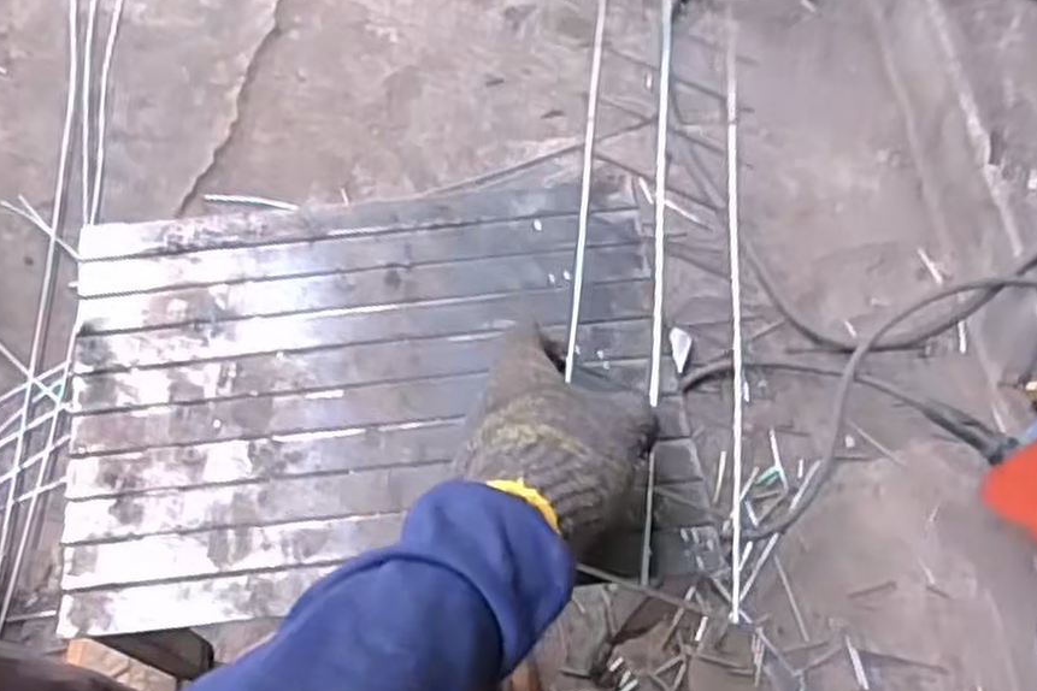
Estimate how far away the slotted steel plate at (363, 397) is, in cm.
52.3
